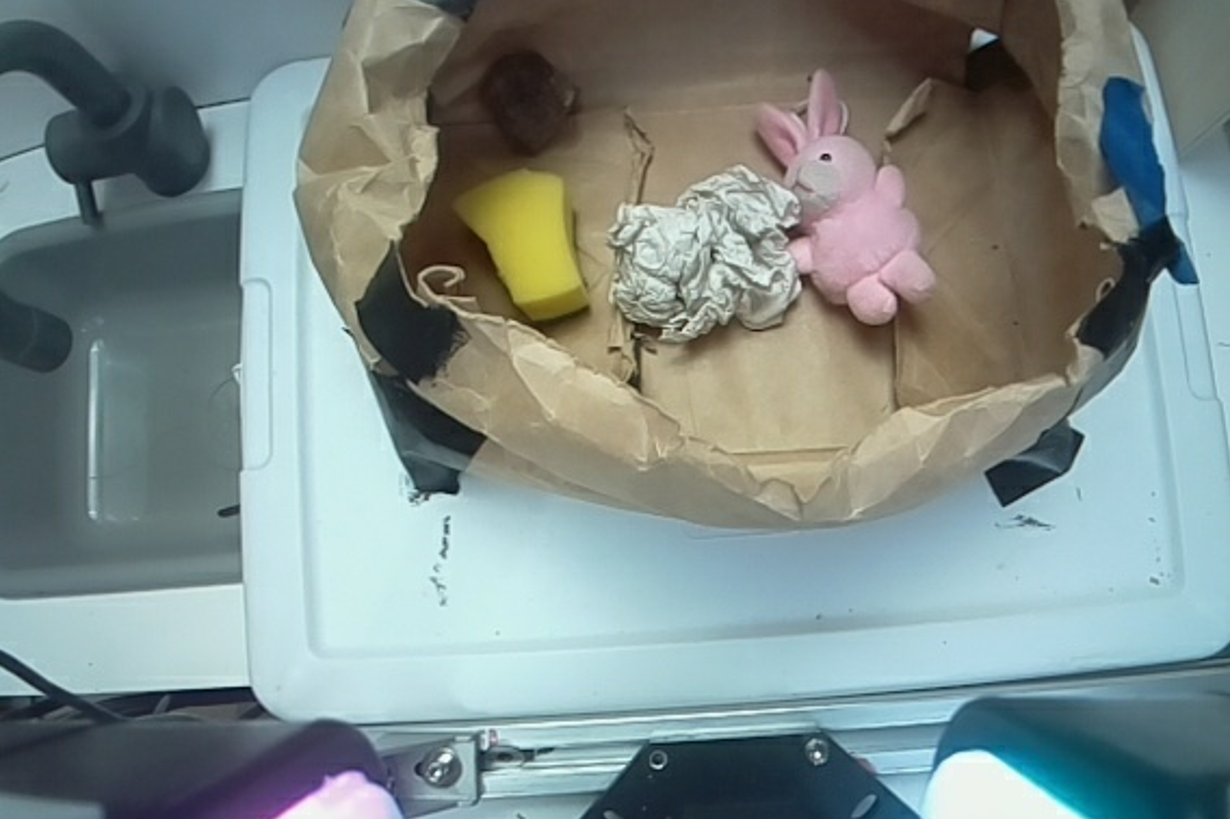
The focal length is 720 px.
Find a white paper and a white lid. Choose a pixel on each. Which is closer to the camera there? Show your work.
White paper: pixel (702, 248), depth ≈ 25.0 cm
White lid: pixel (741, 612), depth ≈ 27.8 cm
Comparison: 25.0 < 27.8
Answer: white paper
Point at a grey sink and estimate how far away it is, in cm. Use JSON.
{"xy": [102, 397], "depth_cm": 32.9}
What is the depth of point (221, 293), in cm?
32.0
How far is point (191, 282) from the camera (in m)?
0.319
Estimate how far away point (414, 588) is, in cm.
28.5
